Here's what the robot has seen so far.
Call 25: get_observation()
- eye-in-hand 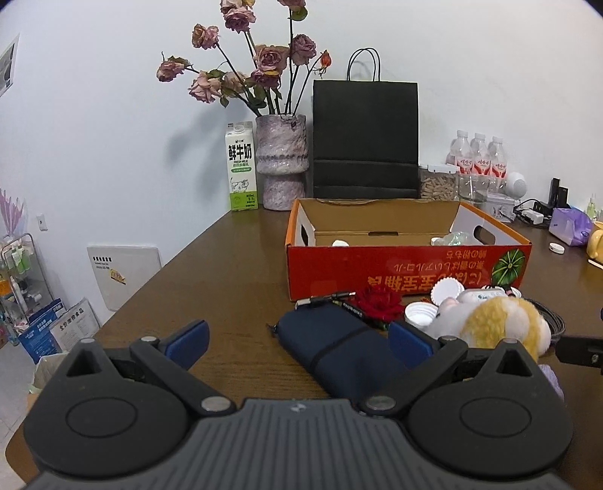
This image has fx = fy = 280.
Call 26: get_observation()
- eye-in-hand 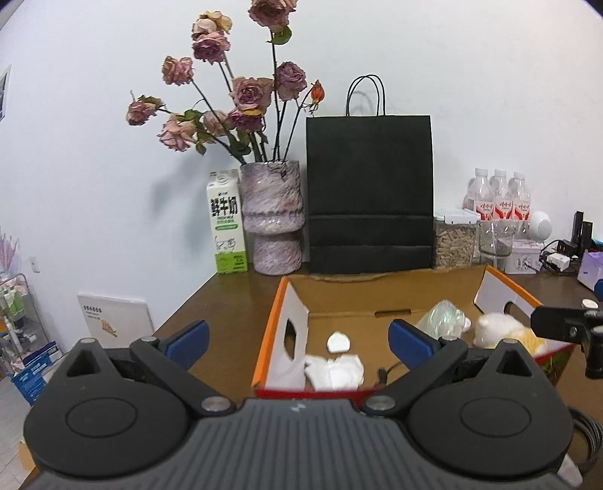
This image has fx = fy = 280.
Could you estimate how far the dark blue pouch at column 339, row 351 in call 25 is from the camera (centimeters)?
Estimated at 21 centimeters.
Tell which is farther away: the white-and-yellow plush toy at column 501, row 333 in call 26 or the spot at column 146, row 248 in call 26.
The spot at column 146, row 248 in call 26, by depth.
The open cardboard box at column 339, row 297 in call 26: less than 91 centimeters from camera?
yes
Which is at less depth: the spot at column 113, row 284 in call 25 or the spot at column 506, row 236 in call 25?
Pretty sure it's the spot at column 506, row 236 in call 25.
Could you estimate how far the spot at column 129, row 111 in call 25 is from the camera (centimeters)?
Roughly 75 centimeters.
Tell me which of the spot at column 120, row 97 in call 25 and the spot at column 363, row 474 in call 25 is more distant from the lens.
My answer is the spot at column 120, row 97 in call 25.
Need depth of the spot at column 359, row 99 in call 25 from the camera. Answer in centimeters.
The camera is 58 centimeters from the spot at column 359, row 99 in call 25.
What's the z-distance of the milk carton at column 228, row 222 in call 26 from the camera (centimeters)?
About 61 centimeters.
